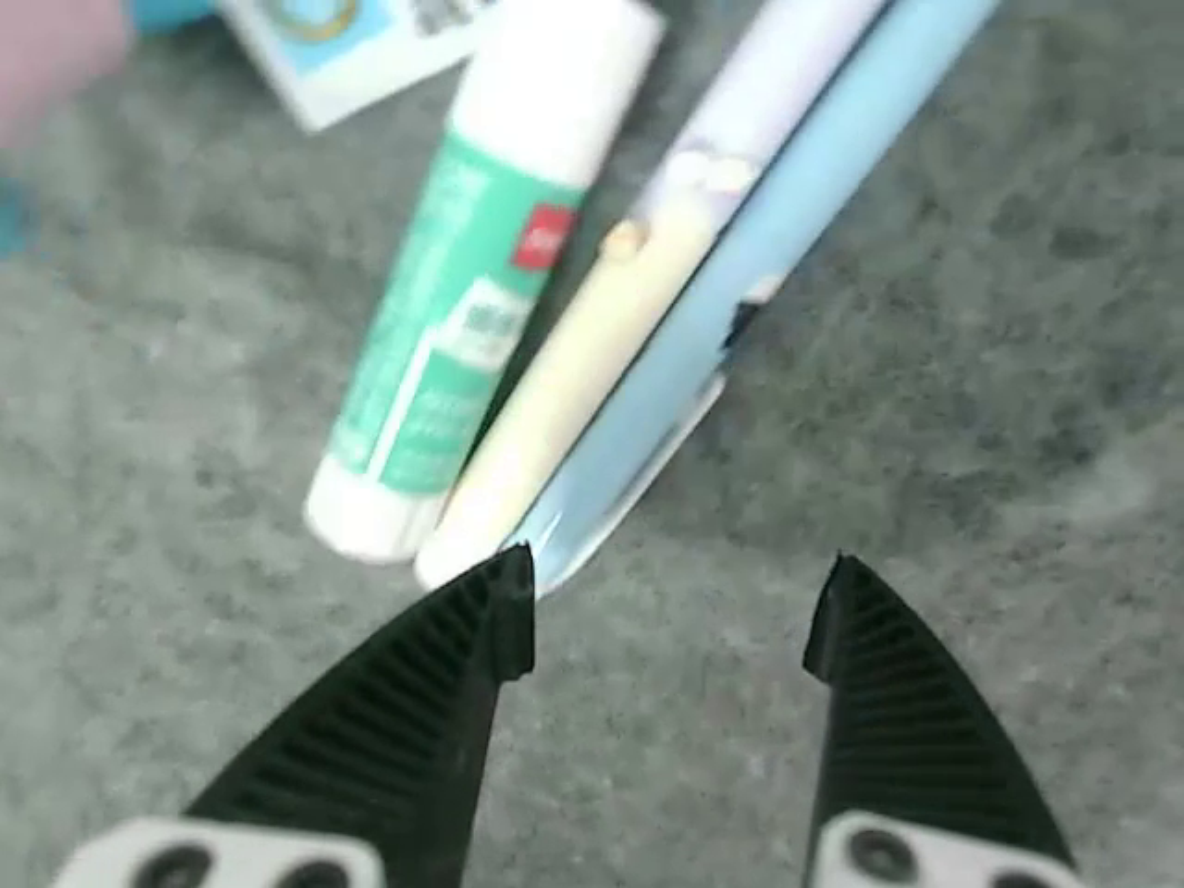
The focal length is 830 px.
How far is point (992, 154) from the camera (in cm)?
12.4
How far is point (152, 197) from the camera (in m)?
0.13
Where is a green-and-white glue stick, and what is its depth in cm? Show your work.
Position in the image: (491, 278)
Endpoints: (403, 237), (536, 298)
Span in pixels = sqrt((536 - 403)**2 + (298 - 237)**2) = 146 px
Physical span ~ 2.0 cm
Depth = focal length * physical span / span in pixels = 830 * 2.0 / 146 = 11.4 cm
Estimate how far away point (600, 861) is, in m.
0.18
